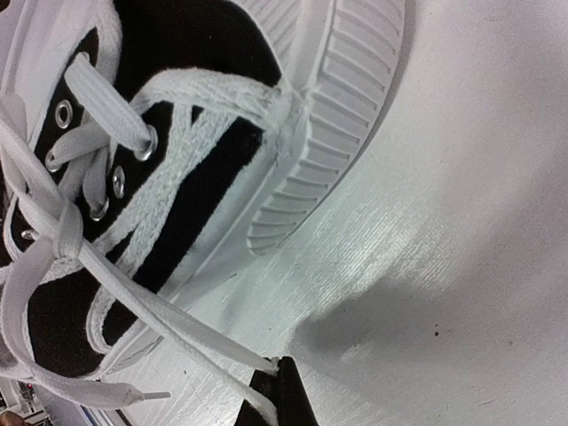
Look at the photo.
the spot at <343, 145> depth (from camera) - 67mm
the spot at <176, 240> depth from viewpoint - 69mm
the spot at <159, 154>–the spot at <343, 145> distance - 41mm
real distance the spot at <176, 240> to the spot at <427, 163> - 66mm
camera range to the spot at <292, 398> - 68mm
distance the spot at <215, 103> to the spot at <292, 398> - 71mm
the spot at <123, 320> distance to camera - 81mm
